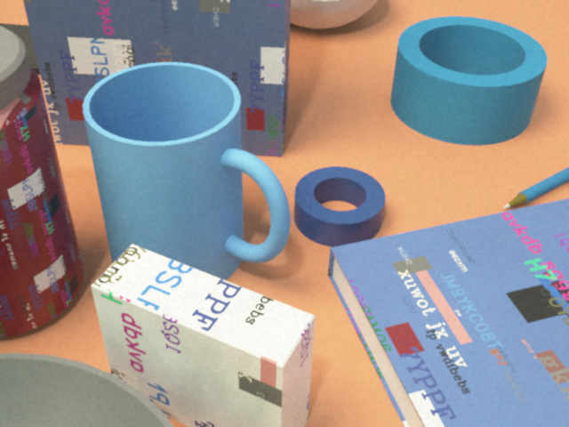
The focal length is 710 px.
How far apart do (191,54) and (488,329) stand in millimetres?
241

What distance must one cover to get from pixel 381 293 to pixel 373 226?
0.067 meters

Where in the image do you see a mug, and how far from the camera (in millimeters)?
(179, 176), 338 millimeters

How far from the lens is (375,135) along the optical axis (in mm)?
514

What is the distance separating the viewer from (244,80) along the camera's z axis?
1.488 ft

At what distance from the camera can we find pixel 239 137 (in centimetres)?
36.1

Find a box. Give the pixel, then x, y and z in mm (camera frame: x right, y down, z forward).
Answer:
[204,344], at (-31, 52, 281)

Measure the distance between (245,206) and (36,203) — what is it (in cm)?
15.2

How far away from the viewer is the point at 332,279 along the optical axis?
40.2 centimetres

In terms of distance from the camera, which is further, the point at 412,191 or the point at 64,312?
the point at 412,191

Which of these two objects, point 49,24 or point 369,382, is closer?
point 369,382

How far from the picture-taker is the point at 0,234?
12.65 inches

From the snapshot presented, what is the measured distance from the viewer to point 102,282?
0.971 ft

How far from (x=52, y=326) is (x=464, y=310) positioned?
0.700ft

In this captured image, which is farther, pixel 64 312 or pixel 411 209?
pixel 411 209

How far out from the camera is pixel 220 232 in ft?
1.233

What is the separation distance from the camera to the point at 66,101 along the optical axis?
1.553 feet

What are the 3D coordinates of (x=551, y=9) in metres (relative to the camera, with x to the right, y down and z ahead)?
(0.255, -0.195, 0.680)

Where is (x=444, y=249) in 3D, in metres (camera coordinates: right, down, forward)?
(0.088, 0.020, 0.392)
